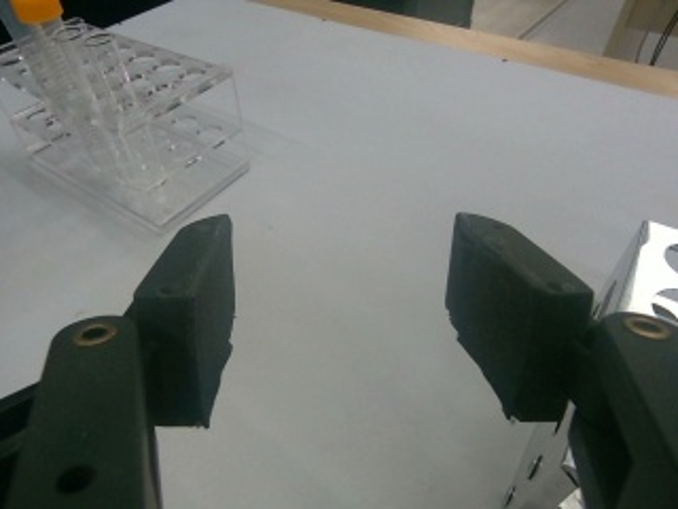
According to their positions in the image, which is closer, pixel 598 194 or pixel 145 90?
pixel 145 90

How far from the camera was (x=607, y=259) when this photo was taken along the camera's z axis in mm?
253

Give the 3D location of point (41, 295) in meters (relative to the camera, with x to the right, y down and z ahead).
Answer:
(-0.162, 0.022, 0.239)

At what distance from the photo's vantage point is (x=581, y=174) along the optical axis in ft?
0.997

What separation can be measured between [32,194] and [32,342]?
130 mm

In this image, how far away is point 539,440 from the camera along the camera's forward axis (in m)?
0.166

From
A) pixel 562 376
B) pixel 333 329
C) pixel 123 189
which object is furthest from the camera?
pixel 123 189

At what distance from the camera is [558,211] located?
11.03 inches

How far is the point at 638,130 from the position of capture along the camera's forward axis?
0.338 m

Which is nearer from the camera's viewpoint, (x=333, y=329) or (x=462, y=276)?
(x=462, y=276)

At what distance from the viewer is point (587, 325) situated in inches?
3.03

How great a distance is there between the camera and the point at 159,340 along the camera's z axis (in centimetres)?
7.3

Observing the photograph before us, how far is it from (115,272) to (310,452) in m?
0.149

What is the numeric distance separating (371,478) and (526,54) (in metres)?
0.444

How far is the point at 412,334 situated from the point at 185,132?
0.190 metres

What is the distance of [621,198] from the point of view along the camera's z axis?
0.287 metres

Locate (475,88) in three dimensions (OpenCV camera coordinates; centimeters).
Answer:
(11.2, -13.7, 38.6)

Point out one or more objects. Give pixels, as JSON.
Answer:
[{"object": "clear rack", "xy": [168, 160]}]
